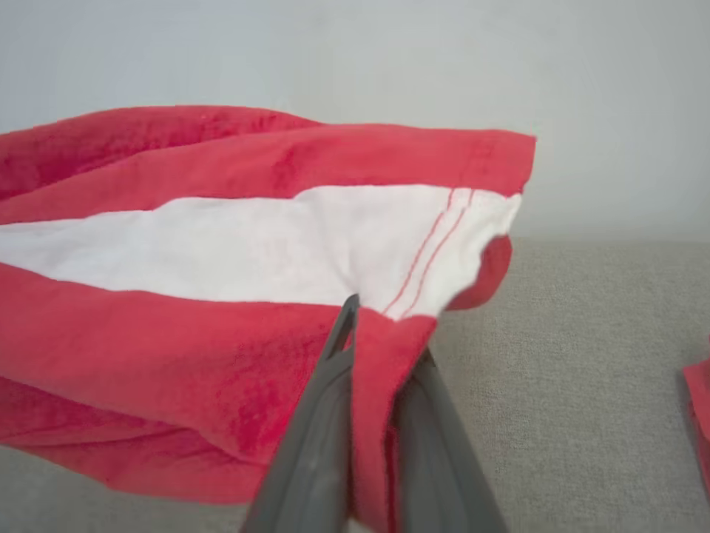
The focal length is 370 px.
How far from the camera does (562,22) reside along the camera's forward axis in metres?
0.368

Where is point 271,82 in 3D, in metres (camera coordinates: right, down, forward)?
(-0.107, -0.236, 0.491)

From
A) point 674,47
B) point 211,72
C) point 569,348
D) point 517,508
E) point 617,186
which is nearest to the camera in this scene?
point 517,508

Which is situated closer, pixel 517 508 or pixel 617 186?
pixel 517 508

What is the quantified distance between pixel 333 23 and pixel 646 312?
17.09 inches

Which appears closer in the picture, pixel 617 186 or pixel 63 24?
pixel 617 186

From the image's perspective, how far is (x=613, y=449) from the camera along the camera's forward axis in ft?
0.601

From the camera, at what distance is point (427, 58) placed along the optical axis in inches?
16.71

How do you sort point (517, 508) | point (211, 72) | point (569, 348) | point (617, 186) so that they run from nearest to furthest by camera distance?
point (517, 508) → point (569, 348) → point (617, 186) → point (211, 72)

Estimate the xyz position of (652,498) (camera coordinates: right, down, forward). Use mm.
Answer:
(156, 122, 162)

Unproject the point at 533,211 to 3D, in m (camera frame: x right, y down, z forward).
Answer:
(0.254, -0.080, 0.500)

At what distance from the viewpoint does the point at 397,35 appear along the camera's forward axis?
16.47 inches

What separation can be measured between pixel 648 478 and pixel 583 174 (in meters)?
0.392

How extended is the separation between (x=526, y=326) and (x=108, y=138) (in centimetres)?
27.8

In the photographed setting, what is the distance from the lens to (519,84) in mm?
413

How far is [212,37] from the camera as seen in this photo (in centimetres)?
47.5

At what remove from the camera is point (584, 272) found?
301 mm

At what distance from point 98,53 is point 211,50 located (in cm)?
17.3

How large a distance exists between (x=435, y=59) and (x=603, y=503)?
1.461ft

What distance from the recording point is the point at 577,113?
0.413 meters

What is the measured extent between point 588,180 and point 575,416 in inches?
14.49

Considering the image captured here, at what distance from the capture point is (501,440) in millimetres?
199
